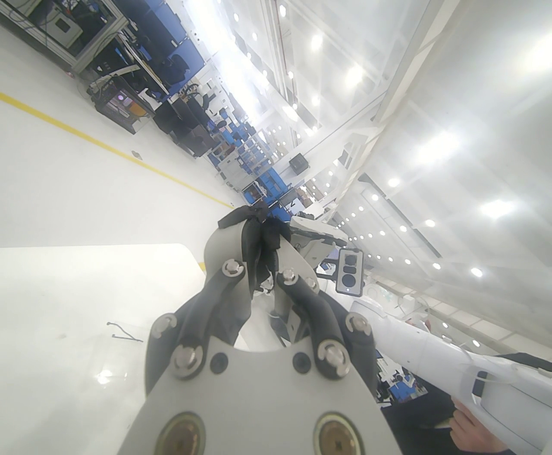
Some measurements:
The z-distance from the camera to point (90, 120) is 1.98 m.
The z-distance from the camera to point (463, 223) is 6.94 m.
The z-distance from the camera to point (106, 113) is 2.28 m.
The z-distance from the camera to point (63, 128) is 1.57 m.
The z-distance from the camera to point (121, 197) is 1.65 m.
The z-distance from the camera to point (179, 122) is 3.94 m.
